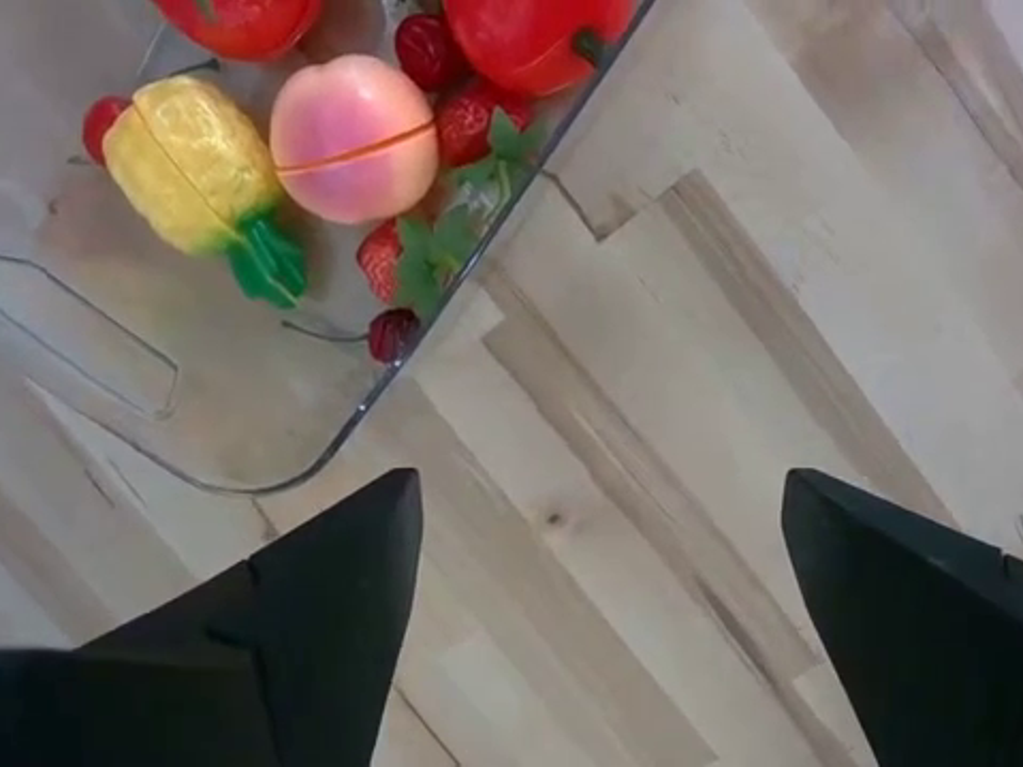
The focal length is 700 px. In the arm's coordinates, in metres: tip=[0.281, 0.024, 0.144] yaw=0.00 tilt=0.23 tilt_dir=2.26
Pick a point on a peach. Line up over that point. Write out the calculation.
Peach: at (351, 139)
Going straight down, the gripper lands at: (647, 356)
Gap right in the image ≈ -0.089 m
Gap up in the image ≈ 0.071 m
Image right, in the arm's axes = (cos(yaw), sin(yaw)) = (cos(0.00), sin(0.00)) = (1.000, 0.000)
Image up, in the arm's axes = (-sin(yaw), cos(yaw)) = (0.000, 1.000)
Move = gap right × image right + gap up × image up = -0.089 × (1.000, 0.000) + 0.071 × (0.000, 1.000) = (-0.089, 0.071) m
Goal = tip + move = (0.281, 0.024) + (-0.089, 0.071) = (0.192, 0.095) m
Distance to move = √((-0.089)² + 0.071²) = 0.114 m
Lined up already (within 0.02 m)? 0.114 ≥ 0.02, so no
